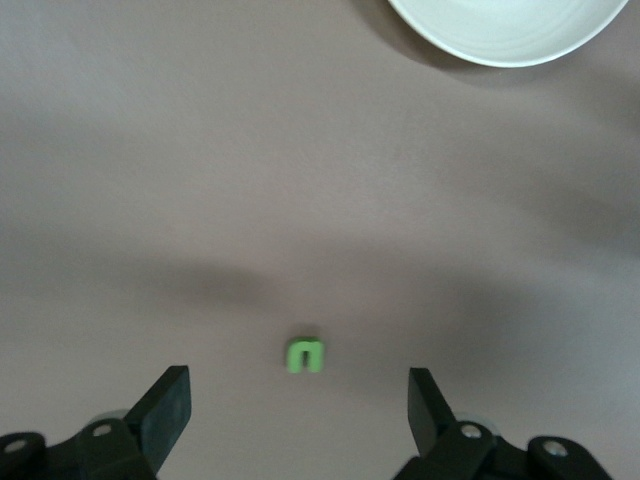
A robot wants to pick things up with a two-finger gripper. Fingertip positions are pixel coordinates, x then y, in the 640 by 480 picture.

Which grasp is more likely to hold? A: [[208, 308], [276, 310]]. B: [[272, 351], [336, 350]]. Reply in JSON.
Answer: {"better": "B", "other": "misses"}

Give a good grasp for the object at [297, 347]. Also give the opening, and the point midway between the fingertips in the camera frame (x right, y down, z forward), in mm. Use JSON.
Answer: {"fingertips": [[273, 353], [335, 352]], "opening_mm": 44, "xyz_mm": [-13, 78, 278]}

